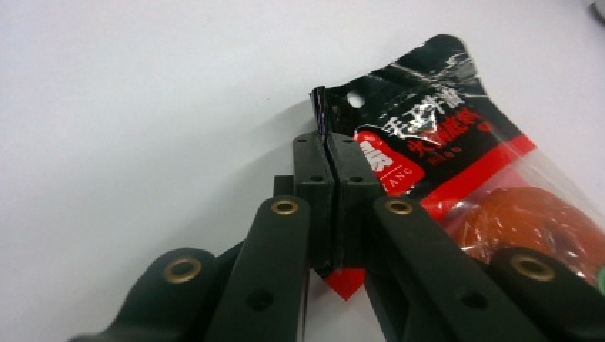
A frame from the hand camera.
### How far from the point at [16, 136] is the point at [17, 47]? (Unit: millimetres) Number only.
41

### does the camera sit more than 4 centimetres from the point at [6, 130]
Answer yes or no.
yes

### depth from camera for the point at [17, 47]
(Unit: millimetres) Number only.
118

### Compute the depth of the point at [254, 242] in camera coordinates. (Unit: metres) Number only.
0.064

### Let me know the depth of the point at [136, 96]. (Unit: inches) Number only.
4.7

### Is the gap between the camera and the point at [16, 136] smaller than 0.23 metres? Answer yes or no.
yes

